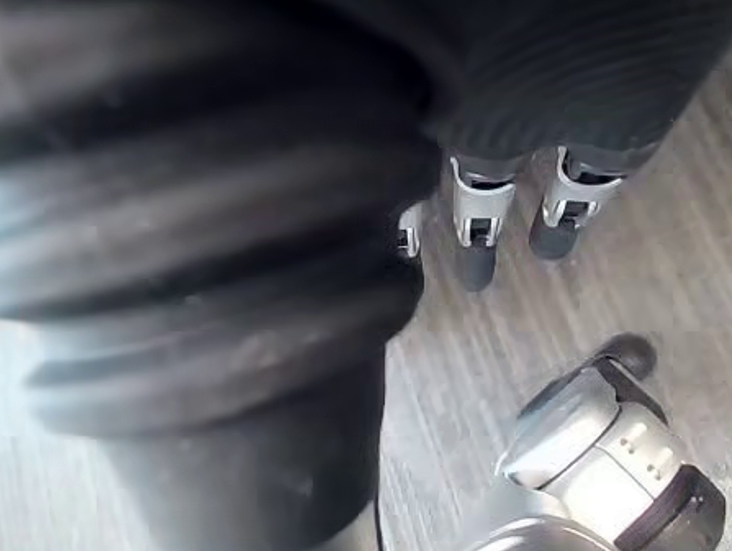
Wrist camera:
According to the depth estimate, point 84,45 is 5 cm from the camera.
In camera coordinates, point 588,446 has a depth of 26 cm.
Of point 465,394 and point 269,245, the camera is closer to point 269,245.
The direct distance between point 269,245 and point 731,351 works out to 62 cm.
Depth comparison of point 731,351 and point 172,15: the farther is point 731,351.
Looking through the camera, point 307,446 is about 6 cm away.
